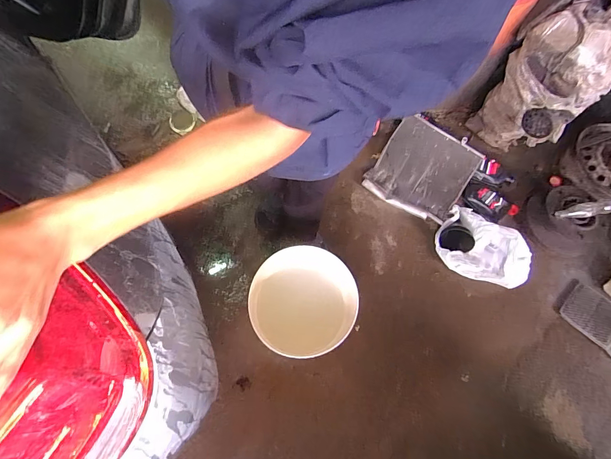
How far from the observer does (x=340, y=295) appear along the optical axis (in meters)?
1.093

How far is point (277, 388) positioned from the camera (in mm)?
1164

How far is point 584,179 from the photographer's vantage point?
4.164ft

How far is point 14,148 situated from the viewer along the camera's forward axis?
40.2 cm

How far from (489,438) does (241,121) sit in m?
1.292

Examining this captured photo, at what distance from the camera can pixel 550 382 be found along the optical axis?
1166 mm

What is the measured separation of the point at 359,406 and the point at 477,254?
2.225ft

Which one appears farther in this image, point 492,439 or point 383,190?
point 383,190

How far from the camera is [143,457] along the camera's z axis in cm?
47.5

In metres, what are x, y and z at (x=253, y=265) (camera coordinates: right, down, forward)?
(-0.200, 0.136, 1.323)

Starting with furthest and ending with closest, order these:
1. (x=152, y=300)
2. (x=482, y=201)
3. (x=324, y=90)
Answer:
(x=482, y=201), (x=152, y=300), (x=324, y=90)

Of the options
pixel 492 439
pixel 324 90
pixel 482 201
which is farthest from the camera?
pixel 482 201

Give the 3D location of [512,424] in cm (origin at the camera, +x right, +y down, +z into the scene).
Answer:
(66.6, 62.2, 113.4)

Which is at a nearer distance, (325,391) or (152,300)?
(152,300)

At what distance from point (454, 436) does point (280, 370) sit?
1.956 ft

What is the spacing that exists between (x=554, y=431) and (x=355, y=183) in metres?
1.060

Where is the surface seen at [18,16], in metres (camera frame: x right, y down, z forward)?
(-0.914, -0.679, 1.043)

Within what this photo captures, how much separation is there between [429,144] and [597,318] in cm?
85.9

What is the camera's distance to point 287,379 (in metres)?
1.181

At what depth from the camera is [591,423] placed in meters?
1.134

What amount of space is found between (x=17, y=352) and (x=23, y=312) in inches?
1.37

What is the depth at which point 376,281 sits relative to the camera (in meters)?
1.320

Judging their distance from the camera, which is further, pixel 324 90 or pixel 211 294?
pixel 211 294
